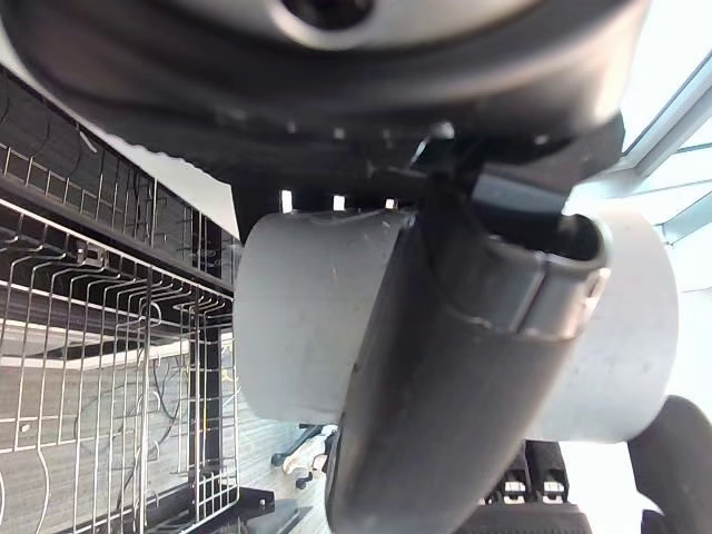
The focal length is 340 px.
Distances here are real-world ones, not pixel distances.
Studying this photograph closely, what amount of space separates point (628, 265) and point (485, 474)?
2.29 inches

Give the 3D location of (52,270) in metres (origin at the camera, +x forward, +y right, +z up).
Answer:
(0.348, -0.329, 0.009)

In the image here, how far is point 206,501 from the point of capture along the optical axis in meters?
0.531

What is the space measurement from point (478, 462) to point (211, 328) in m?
0.666

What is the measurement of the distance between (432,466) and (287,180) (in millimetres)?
70

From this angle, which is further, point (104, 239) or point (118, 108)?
point (104, 239)

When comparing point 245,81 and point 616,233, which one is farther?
point 616,233

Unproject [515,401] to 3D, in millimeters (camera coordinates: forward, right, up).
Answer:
(56, 24, -20)

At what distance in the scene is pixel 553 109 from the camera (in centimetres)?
4.8

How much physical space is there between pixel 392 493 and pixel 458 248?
0.159 ft

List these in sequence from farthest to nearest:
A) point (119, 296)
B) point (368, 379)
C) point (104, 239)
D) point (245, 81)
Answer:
point (119, 296)
point (104, 239)
point (368, 379)
point (245, 81)

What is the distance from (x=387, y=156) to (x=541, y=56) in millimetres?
25

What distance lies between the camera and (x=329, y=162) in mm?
62

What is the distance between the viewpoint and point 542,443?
16.1 centimetres

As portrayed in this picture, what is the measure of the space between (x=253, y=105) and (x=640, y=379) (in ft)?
0.318

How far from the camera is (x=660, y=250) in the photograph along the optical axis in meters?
0.082

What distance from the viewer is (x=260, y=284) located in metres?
0.085

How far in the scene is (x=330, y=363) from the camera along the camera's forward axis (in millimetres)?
82

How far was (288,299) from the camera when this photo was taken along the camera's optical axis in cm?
8.3

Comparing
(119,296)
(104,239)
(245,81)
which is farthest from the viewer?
(119,296)

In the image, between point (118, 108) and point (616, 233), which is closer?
point (118, 108)

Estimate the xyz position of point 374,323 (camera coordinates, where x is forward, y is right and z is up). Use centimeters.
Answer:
(7.0, 0.1, -0.9)

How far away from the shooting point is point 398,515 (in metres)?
0.066
